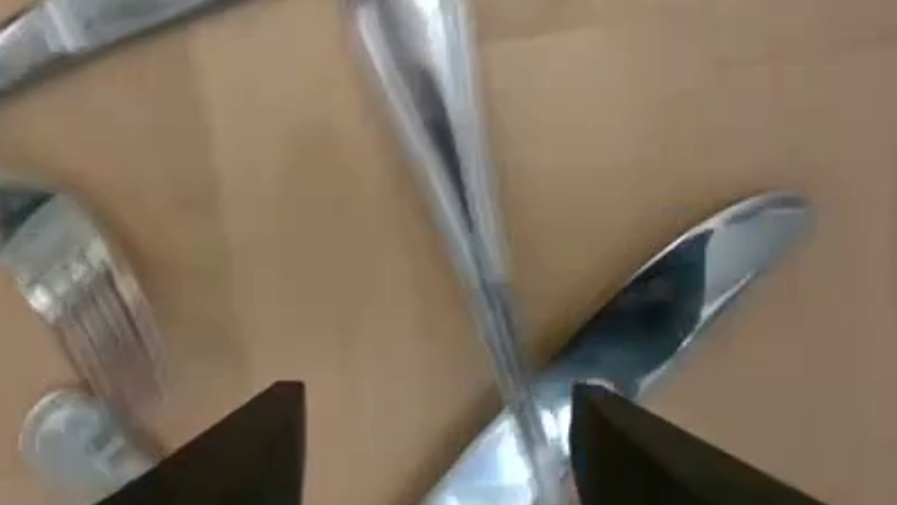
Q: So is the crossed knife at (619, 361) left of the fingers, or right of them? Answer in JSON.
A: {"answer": "right"}
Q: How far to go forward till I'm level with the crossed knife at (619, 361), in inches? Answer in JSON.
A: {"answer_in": 1.1}
